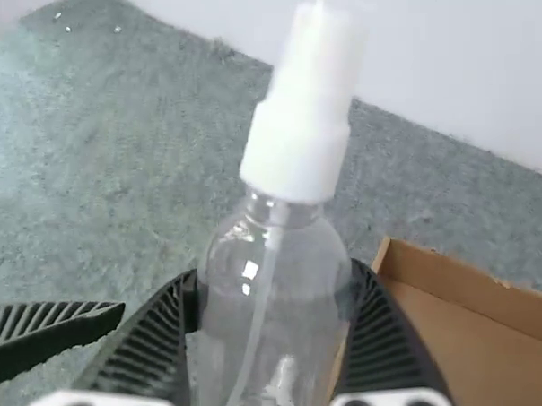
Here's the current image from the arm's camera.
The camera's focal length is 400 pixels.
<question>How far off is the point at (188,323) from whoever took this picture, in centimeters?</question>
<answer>Close to 11.8 centimeters.</answer>
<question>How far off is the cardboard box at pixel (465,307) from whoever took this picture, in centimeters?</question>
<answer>Close to 36.8 centimeters.</answer>
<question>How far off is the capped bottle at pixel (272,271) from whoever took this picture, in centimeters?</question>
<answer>Close to 11.1 centimeters.</answer>
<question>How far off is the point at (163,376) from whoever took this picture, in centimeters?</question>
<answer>Close to 8.8 centimeters.</answer>
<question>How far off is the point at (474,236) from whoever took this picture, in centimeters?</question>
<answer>Close to 43.0 centimeters.</answer>
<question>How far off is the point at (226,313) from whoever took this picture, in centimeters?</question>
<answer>Close to 11.8 centimeters.</answer>
